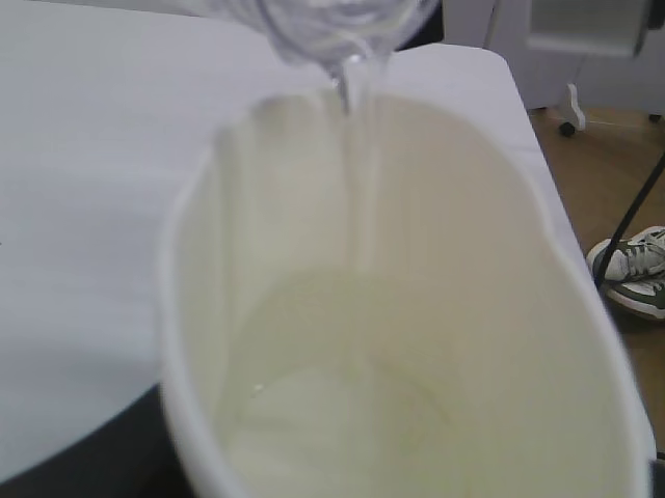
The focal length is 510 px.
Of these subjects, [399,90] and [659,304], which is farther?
[659,304]

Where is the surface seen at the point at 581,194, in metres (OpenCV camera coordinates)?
(0.692, -0.104, 1.433)

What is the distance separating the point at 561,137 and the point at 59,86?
1609 mm

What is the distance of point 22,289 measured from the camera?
22.4 centimetres

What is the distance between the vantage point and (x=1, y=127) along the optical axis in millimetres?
318

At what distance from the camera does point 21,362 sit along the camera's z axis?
19.7 cm

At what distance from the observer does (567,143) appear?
1.629 metres

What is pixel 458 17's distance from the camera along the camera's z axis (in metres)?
1.507

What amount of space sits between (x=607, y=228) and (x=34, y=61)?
1324 mm

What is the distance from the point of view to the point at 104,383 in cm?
19.3

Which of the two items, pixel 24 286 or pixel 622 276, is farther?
pixel 622 276

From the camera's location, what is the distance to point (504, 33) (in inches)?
60.91

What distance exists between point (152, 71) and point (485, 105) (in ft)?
0.827

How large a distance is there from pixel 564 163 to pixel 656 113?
0.461 meters

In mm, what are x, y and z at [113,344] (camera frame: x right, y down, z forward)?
(-87, 45, 206)

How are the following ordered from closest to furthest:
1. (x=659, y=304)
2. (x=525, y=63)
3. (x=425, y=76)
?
(x=425, y=76) → (x=659, y=304) → (x=525, y=63)

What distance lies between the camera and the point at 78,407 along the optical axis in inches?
7.28

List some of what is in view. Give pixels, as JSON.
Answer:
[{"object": "cup", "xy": [416, 311]}]
